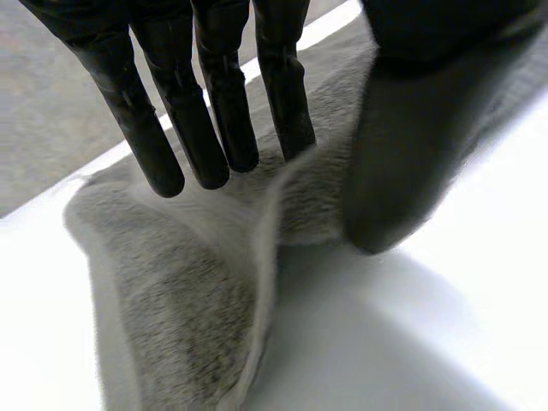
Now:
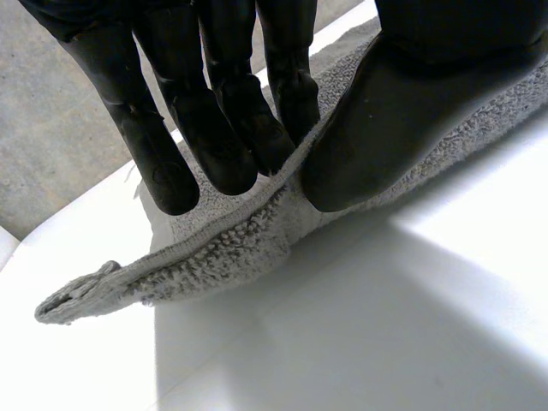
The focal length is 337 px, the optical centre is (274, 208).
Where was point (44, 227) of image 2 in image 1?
out of view
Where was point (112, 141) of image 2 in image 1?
[51, 153]
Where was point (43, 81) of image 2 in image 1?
out of view
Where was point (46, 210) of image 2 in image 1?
out of view
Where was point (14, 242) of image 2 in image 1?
out of view
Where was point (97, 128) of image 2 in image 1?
[32, 138]
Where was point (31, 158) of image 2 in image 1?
out of view
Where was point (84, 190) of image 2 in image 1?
[17, 205]
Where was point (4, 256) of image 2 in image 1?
out of view
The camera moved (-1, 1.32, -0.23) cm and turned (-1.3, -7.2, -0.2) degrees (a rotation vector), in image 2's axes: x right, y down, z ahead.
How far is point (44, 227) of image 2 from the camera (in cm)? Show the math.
Match in image 1: out of view, so can't triangulate
Depth: about 54.8 cm
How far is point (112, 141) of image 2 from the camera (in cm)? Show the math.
Match in image 1: (51, 153)
Lens distortion: small
With the camera's turn undone = (51, 153) rotated by (1.3, 7.2, 0.2) degrees = (107, 149)
Shift in y = 149 - 141 = 8 px, too small to triangulate
Depth: about 58.7 cm
